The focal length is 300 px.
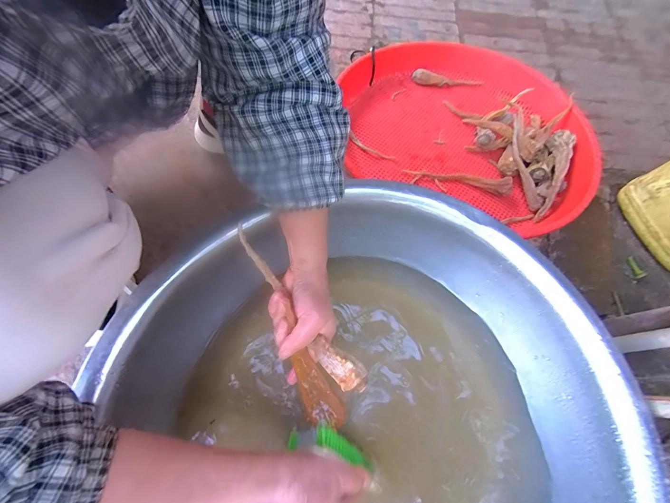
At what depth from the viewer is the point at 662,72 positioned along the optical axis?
0.776m

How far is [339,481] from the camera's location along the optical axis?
0.988ft

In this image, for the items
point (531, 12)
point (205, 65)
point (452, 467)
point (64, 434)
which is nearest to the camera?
point (64, 434)

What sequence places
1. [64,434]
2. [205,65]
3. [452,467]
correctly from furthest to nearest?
[452,467]
[205,65]
[64,434]

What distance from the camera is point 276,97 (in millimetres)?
261

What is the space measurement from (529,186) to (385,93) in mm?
371

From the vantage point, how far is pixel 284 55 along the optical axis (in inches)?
8.88

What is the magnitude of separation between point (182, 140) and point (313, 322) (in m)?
0.481

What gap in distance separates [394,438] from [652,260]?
563 mm

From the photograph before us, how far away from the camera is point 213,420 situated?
371mm

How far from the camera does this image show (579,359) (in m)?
0.347

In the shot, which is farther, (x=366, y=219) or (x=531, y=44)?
(x=531, y=44)

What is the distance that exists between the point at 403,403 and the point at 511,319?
0.185 meters

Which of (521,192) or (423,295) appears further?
(521,192)

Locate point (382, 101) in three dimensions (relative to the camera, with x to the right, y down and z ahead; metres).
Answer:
(0.108, -0.339, 0.684)

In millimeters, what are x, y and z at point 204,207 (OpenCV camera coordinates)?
(-230, -77, 533)

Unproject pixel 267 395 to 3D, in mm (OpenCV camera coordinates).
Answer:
(-87, 187, 394)

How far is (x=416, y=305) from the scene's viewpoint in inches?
17.56

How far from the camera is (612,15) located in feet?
2.981

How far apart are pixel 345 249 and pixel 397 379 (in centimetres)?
19.4

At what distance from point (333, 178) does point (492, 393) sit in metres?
0.353

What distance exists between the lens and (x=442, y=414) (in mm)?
394
